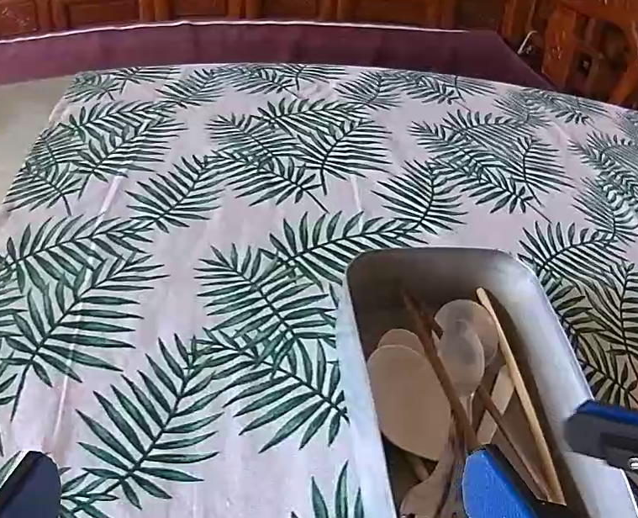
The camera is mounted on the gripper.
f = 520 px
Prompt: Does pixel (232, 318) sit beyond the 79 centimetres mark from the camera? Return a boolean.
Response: false

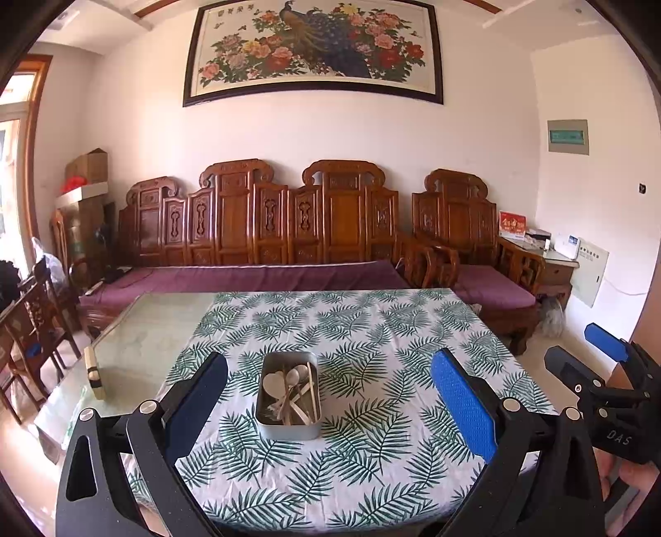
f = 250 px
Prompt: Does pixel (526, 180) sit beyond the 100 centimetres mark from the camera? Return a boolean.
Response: true

